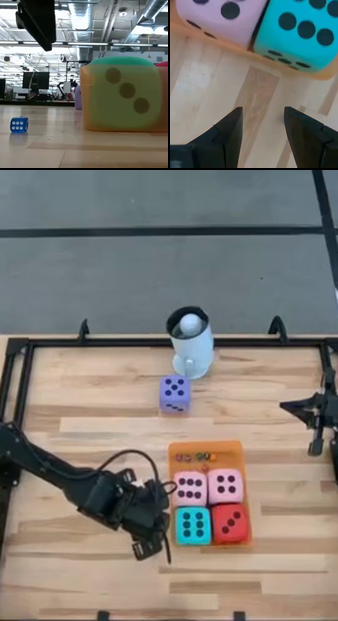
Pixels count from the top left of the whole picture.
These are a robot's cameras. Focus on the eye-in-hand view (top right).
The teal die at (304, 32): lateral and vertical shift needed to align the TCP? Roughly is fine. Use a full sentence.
The lateral and vertical move bringing the gripper in line with the teal die at (304, 32) is 4 cm right and 5 cm up.

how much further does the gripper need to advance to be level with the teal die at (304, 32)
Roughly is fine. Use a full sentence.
Along the gripper's pointing direction, the teal die at (304, 32) lies ahead of the fingertips by 5 cm.

